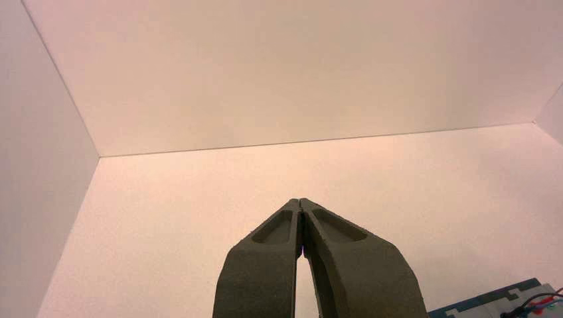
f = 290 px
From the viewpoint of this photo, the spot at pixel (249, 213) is 539 mm away.
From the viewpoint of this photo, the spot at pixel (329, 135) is 691 mm away.
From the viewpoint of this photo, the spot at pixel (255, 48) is 512 mm away.
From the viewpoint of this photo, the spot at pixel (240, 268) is 75 mm away.
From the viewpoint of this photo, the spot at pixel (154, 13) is 444 mm away.
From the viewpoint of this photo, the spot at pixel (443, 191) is 599 mm away.
